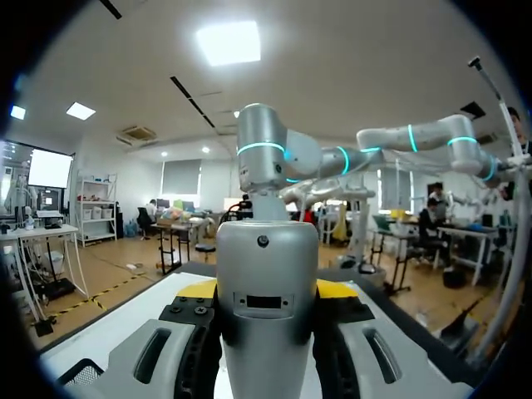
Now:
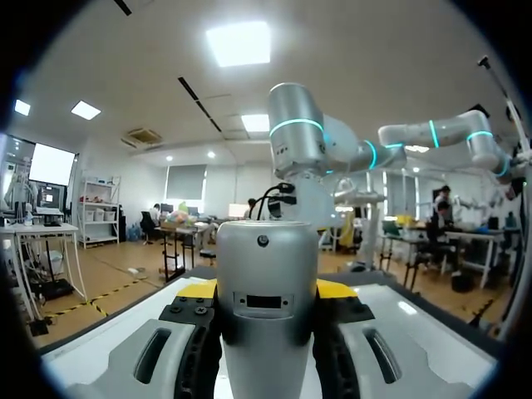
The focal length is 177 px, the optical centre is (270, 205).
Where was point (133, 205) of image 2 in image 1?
[129, 202]
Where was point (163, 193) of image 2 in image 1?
[159, 188]
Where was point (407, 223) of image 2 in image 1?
[401, 217]
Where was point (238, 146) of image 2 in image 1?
[232, 141]
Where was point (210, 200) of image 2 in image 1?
[206, 194]
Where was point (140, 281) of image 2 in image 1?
[138, 276]
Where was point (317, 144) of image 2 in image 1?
[274, 165]
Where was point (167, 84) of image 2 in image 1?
[160, 83]
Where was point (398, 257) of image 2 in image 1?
[391, 251]
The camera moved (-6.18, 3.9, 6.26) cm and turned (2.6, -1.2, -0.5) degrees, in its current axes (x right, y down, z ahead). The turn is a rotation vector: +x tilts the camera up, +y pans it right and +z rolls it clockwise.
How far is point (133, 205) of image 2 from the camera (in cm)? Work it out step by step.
In image 1: (129, 202)
Lens distortion: too large to triangulate
Depth ~ 392.3 cm
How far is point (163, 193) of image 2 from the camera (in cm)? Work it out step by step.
In image 1: (159, 188)
Lens distortion: too large to triangulate
Depth ~ 503.6 cm
